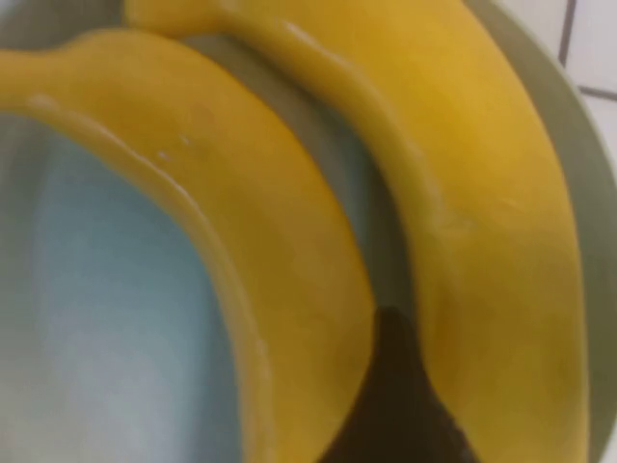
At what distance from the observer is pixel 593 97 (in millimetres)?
189

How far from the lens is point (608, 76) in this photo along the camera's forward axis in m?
0.188

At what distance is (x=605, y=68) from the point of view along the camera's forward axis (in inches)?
7.39

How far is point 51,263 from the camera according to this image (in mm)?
180

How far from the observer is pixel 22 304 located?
0.585 ft

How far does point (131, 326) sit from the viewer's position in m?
0.181

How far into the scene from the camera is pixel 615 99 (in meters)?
0.188

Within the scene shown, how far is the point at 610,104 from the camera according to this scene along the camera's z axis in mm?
188
